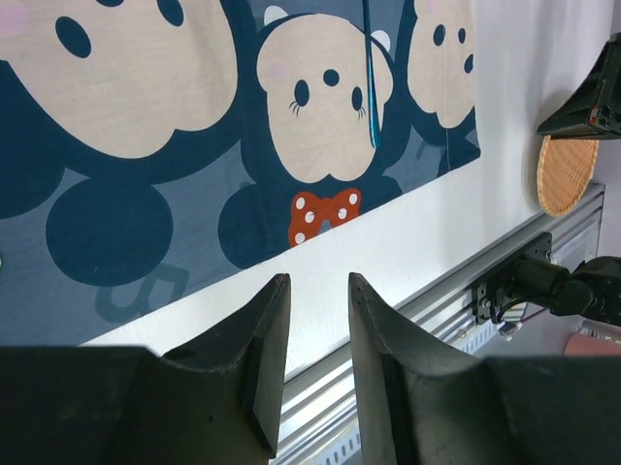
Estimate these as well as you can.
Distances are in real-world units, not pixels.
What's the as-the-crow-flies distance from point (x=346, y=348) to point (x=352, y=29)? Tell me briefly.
Somewhere around 300 millimeters.
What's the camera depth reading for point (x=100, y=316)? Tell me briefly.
The camera is 245 millimeters from point (x=100, y=316).
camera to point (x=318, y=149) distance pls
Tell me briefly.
Its depth is about 312 millimeters.
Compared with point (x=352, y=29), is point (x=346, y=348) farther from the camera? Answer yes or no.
yes
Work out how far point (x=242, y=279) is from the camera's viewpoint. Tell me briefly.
It's about 301 millimeters away.
